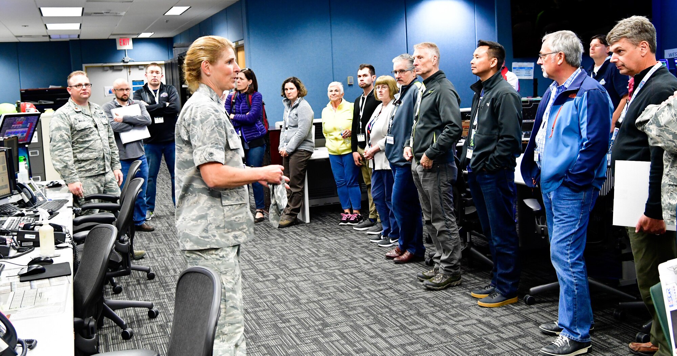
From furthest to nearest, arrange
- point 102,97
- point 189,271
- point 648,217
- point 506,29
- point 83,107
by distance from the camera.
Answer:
1. point 102,97
2. point 506,29
3. point 83,107
4. point 648,217
5. point 189,271

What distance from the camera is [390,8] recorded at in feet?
27.1

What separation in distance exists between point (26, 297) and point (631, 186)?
240 centimetres

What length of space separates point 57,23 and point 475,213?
9.29m

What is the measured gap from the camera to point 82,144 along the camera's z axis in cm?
421

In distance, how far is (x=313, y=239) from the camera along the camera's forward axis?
5.07 meters

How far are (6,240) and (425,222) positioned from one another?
8.04 ft

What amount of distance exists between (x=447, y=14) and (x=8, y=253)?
24.4ft

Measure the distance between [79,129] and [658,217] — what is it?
3.80 meters

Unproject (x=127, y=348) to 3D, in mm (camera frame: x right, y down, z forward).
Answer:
(-1102, 889, 2904)

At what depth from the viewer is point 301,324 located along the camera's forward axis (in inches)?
124

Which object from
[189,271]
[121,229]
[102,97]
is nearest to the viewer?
[189,271]

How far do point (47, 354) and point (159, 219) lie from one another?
4837 mm

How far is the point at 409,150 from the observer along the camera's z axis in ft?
12.2

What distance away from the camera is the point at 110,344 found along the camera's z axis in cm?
296

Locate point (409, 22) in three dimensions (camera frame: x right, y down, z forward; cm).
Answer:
(108, -235, 841)

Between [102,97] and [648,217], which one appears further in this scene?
[102,97]

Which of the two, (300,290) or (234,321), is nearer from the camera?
(234,321)

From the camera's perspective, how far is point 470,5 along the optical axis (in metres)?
8.69

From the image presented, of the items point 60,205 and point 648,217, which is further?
point 60,205

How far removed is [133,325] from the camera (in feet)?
10.5

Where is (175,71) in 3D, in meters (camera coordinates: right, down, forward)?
(-3.26, -2.14, 11.12)

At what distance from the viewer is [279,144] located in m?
5.90
